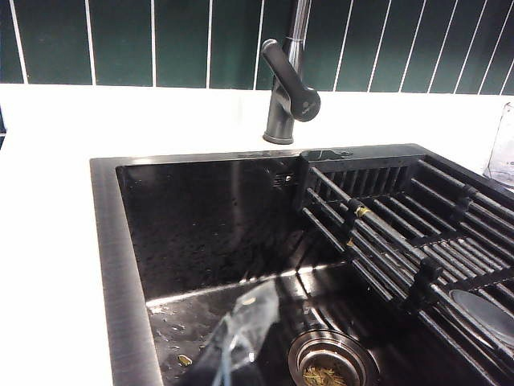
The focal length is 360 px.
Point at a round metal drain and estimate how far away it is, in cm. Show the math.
Position in the image: (318, 349)
Opposite edges: (288, 357), (371, 357)
Apparent size = 371 - 288 = 83 px
Actual size: about 10.8 cm
Depth = focal length * actual size / apparent size = 360 * 10.8 / 83 = 46.8 cm
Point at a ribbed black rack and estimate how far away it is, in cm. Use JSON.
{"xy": [423, 233], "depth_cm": 50.8}
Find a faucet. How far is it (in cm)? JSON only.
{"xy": [295, 100], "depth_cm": 45.3}
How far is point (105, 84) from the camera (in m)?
0.492
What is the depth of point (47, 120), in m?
0.476
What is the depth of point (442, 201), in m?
0.522
